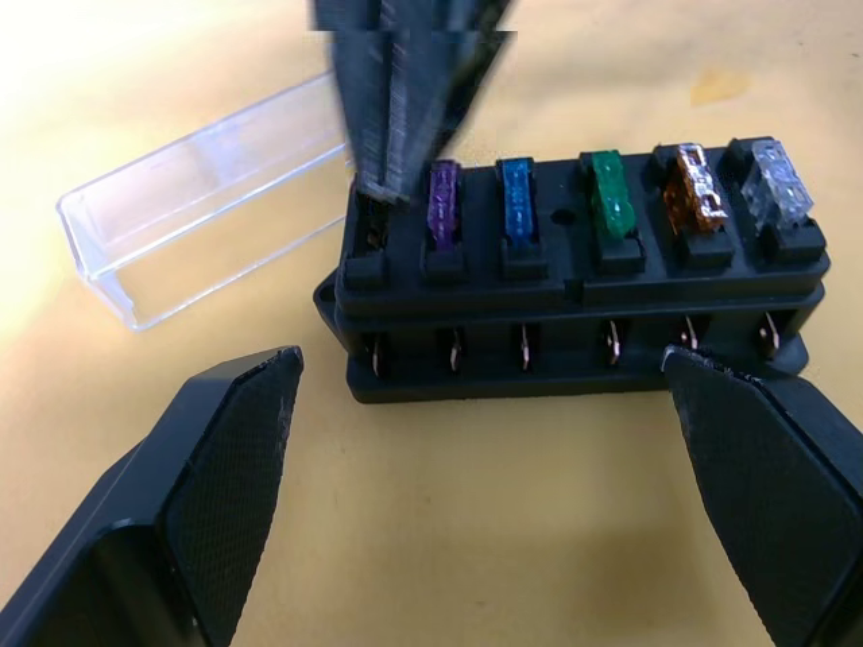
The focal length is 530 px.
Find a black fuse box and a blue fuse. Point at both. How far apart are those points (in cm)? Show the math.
Black fuse box: pixel (573, 310), depth ≈ 10.3 cm
Blue fuse: pixel (519, 225), depth ≈ 10.2 cm
Gap in the image plane ≈ 1.9 cm
Depth gap = 10.3 − 10.2 = 0.1 cm
Distance = √(gap in the image plane² + depth gap²) = √(1.9² + 0.1²) = 1.9 cm
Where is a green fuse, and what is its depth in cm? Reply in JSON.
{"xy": [612, 209], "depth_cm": 9.8}
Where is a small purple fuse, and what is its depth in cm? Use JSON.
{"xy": [441, 219], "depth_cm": 10.6}
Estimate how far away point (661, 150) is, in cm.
11.0
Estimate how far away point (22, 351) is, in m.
0.145
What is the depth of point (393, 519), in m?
0.106
